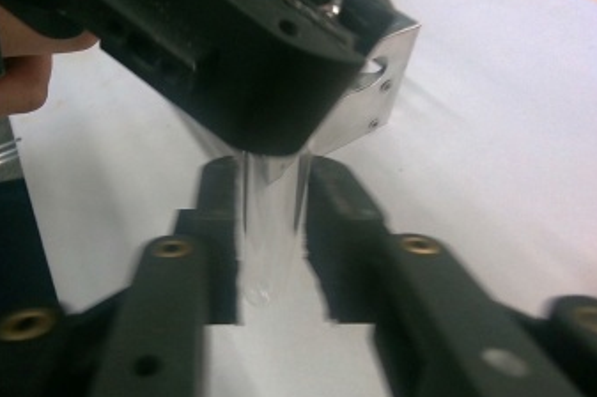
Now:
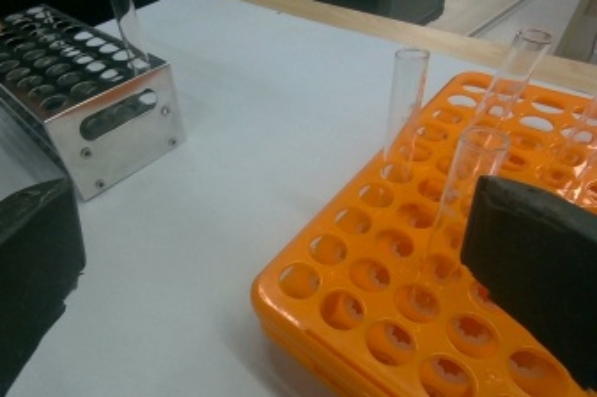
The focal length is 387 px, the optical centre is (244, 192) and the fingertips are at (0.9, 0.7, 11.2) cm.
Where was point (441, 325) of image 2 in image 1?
out of view
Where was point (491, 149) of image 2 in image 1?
out of view
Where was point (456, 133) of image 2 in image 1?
out of view
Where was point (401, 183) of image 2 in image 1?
out of view
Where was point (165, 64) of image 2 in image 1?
[414, 26]
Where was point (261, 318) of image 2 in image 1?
out of view
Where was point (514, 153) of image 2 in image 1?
out of view
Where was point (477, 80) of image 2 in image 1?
out of view
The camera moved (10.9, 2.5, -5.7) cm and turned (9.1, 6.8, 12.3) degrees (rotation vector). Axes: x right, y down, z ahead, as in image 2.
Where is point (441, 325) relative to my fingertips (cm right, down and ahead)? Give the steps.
Same point in image 1: out of view, so can't triangulate
Depth ≈ 15.3 cm
Right of the camera = (x - centre x) · depth / focal length = (441 - 244) · 15.3 / 387 = 7.8 cm
Down from the camera = (y - centre y) · depth / focal length = (325 - 192) · 15.3 / 387 = 5.3 cm
From the fingertips = (right, down, depth) - fingertips = (7.8, 5.3, 15.3) - (0.9, 0.7, 11.2) = (6.9, 4.6, 4.1) cm
Would the fingertips close on that exact spot? no
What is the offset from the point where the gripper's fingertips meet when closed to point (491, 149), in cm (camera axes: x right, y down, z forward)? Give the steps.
Same point in image 1: out of view, so can't triangulate
Depth ≈ 12.7 cm
Right of the camera = (x - centre x) · depth / focal length = (491 - 244) · 12.7 / 387 = 8.1 cm
Down from the camera = (y - centre y) · depth / focal length = (149 - 192) · 12.7 / 387 = -1.4 cm
From the fingertips = (right, down, depth) - fingertips = (8.1, -1.4, 12.7) - (0.9, 0.7, 11.2) = (7.2, -2.1, 1.5) cm
Would the fingertips close on that exact spot? no
